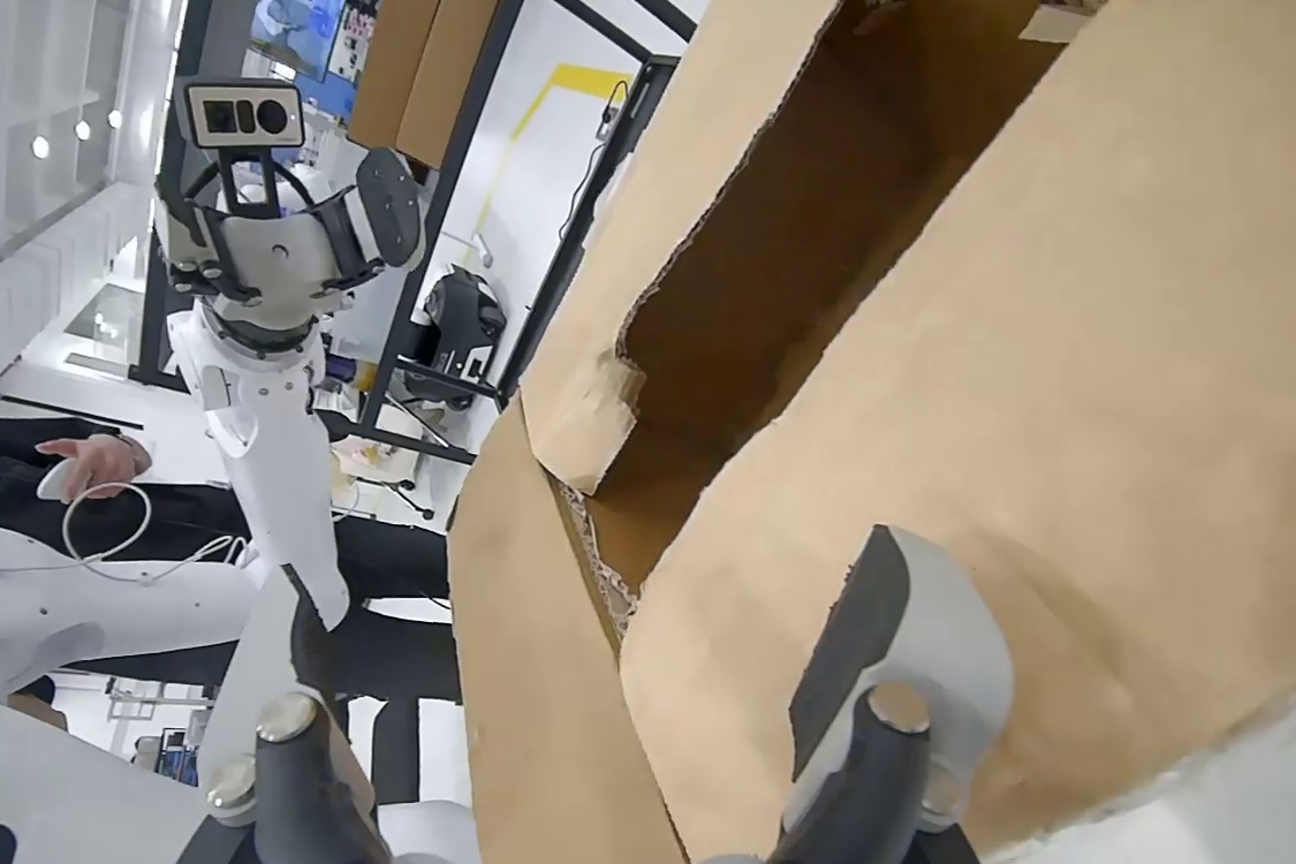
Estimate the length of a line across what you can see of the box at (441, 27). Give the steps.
Physical size ≈ 13.7 cm
Edges: (379, 7), (483, 41)
Apparent size = sqrt((483 - 379)^2 + (41 - 7)^2) = 109 px
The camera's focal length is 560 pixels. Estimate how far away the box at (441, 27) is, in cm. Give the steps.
Depth = focal length * physical size / apparent size = 560 * 13.7 / 109 = 70.4 cm
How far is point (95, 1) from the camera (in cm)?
405.6
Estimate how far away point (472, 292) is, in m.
2.212
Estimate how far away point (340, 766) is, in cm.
7.4
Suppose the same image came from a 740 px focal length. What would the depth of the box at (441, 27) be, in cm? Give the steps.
Depth = focal length * physical size / apparent size = 740 * 13.7 / 109 = 93.0 cm
